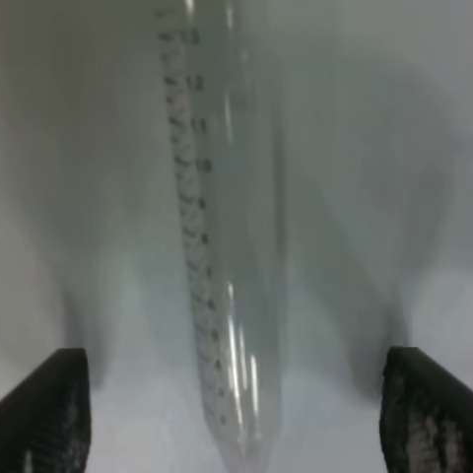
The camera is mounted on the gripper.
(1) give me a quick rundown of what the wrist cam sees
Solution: A clear, narrow tube with printed graduation marks runs down the middle of the frame over a pale grey surface. Two dark gripper fingertips show at the bottom corners, and the view is a bit blurry.
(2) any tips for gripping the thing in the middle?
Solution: Close the fingers gently around its sides, since it looks smooth and could slip or crack.
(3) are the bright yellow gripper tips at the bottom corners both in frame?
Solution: Both tips are in frame, but they're black, not yellow.
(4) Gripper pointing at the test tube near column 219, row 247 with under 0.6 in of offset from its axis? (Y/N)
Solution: N
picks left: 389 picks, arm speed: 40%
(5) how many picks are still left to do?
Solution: There are 389 picks left.
